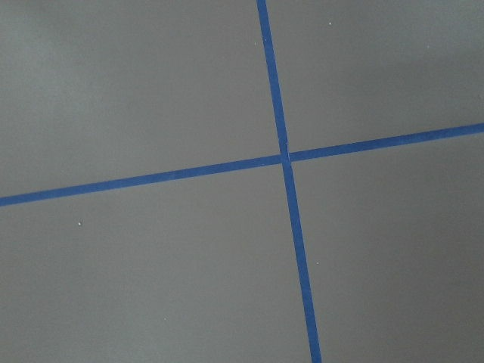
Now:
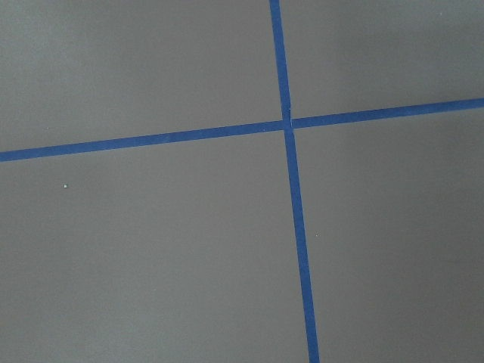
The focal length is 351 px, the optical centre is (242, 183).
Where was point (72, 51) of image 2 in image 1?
[84, 98]
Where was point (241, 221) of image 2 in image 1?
[245, 252]
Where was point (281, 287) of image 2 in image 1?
[286, 315]
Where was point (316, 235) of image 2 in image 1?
[318, 263]
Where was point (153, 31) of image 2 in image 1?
[157, 77]
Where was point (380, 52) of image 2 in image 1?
[371, 86]
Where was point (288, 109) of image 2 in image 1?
[285, 143]
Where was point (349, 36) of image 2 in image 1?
[339, 72]
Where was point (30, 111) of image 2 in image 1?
[46, 156]
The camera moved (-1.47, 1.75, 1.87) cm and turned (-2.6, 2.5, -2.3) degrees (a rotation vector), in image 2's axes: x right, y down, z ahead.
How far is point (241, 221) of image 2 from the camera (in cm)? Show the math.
Match in image 1: (245, 252)
Lens distortion: small
Without the rotation = (245, 252) rotated by (2.6, -2.5, 2.3) degrees = (227, 235)
Shift in x = 227 - 241 = -14 px
Pixels from centre = 227 - 242 = -15 px
Depth = (focal length * move right - pixels from centre * move ahead) / shift = (351 * (-1.47) - (-15) * 1.87) / (-14) = (-515.97 - (-28.05)) / (-14) = -487.92 / (-14) = 34.9 cm
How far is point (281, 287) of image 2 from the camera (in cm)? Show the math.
Match in image 1: (286, 315)
Lens distortion: small
Without the rotation = (286, 315) rotated by (2.6, -2.5, 2.3) degrees = (265, 298)
Shift in x = 265 - 281 = -16 px
Pixels from centre = 265 - 242 = 23 px
Depth = (focal length * move right - pixels from centre * move ahead) / shift = (351 * (-1.47) - 23 * 1.87) / (-16) = (-515.97 - 43.01) / (-16) = -558.98 / (-16) = 34.9 cm
